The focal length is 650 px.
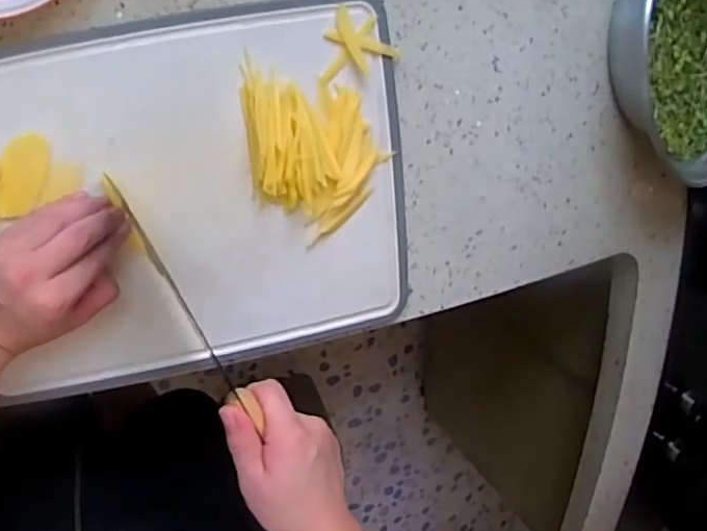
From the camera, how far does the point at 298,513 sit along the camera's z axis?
435 mm

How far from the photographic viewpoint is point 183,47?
0.449 m

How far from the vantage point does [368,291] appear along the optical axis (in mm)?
577

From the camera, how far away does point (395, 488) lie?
5.925ft

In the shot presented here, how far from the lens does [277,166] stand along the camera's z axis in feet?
1.615

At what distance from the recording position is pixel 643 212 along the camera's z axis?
73.8 centimetres

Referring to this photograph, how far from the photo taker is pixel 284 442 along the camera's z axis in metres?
0.444

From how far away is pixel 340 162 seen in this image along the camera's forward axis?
0.521 meters

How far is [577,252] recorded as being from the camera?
0.696 metres
